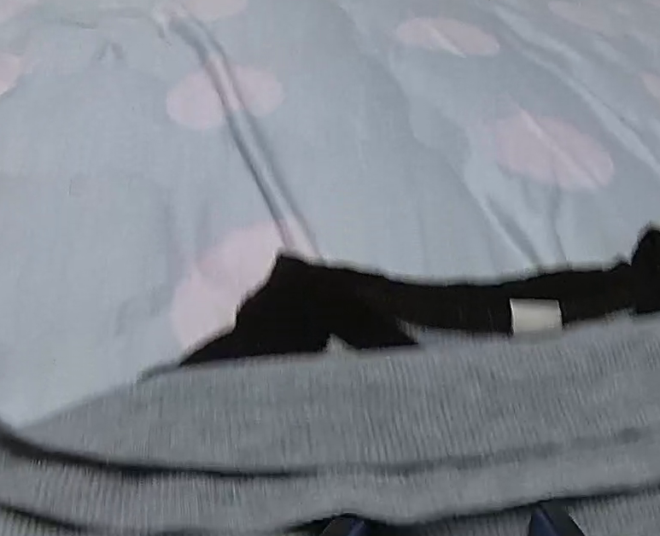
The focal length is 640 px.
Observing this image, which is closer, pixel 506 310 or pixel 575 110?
pixel 506 310

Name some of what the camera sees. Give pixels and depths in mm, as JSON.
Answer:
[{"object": "bed", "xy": [366, 95], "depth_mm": 341}]

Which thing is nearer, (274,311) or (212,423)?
(212,423)

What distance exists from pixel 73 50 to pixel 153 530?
0.342 meters

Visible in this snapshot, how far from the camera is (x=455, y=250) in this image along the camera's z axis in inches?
9.85

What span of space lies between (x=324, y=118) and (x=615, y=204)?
5.89 inches

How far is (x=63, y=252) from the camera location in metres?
0.240

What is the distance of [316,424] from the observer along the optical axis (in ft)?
0.511

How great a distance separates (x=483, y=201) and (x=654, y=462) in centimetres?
14.7

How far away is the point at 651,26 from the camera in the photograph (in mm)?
521

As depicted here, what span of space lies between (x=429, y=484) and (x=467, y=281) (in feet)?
0.294

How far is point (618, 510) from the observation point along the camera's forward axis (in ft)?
0.504

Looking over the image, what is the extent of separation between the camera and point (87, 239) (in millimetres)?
246

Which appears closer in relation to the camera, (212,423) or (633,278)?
(212,423)

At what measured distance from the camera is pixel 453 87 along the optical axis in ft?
1.182

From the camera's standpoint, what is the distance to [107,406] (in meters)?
0.155

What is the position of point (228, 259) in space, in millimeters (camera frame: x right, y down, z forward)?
(-38, -4, 239)

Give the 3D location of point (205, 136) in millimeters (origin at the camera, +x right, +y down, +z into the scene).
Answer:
(-61, -64, 302)
